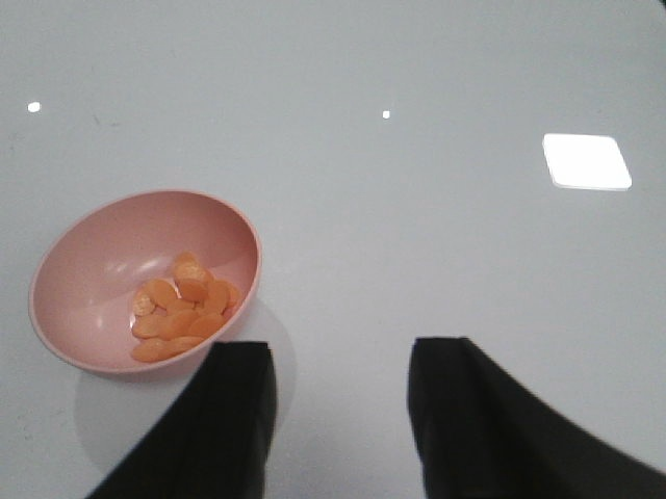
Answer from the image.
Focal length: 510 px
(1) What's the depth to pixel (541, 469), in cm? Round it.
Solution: 7 centimetres
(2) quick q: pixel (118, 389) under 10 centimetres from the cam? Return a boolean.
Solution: False
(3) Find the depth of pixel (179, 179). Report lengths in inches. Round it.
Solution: 17 inches
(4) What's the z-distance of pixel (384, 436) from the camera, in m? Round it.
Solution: 0.30 metres
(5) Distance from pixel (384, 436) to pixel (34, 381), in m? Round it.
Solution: 0.22 metres
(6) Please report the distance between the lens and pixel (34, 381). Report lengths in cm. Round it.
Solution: 32 centimetres
